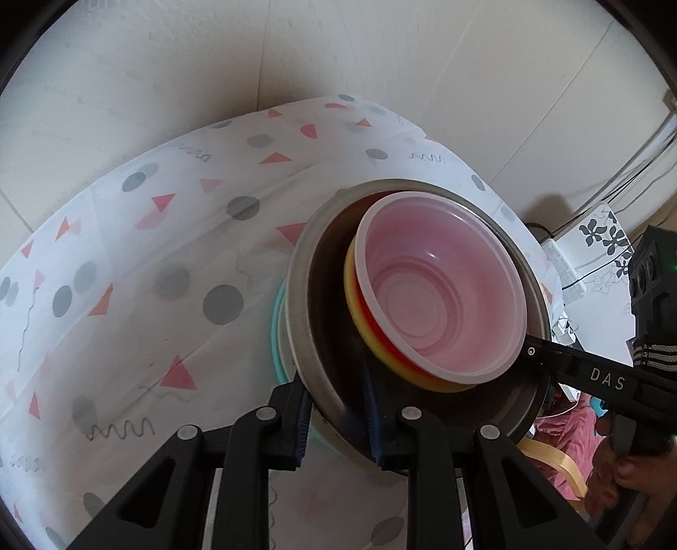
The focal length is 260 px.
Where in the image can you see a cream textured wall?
(381,64)

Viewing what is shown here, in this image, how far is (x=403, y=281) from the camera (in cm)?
16.7

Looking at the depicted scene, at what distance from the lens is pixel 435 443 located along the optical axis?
5.9 cm

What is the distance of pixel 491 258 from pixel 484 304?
3.2cm

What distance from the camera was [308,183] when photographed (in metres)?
0.251

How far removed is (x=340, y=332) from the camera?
4.62 inches

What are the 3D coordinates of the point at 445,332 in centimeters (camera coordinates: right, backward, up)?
(7.3, -16.0, -2.8)

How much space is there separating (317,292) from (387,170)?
0.236 m

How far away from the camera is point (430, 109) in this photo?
735 millimetres

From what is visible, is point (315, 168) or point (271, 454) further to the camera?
point (315, 168)

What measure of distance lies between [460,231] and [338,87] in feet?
1.486

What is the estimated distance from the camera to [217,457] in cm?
6.1

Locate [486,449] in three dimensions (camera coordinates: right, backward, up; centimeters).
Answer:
(4.3, -5.4, -4.5)

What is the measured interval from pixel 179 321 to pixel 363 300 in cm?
14.1

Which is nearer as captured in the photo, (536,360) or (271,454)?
(271,454)

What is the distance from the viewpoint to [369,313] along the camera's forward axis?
107 mm

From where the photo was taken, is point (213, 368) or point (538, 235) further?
point (538, 235)

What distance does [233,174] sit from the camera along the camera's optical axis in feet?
0.776
